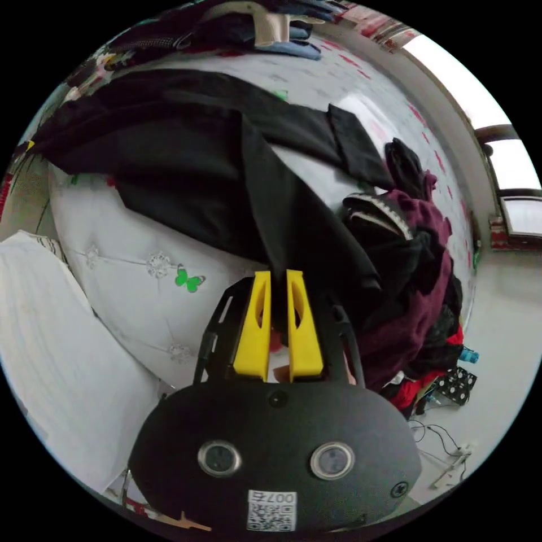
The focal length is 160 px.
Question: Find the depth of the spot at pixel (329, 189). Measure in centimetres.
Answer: approximately 27.2 cm

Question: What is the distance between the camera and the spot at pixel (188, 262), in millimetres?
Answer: approximately 202 mm

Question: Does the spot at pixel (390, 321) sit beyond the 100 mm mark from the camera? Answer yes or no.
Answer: yes

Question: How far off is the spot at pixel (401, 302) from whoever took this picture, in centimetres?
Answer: approximately 25.5 cm

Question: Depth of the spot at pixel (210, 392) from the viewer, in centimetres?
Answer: approximately 4.6 cm

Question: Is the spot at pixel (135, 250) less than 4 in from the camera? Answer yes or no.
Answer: no

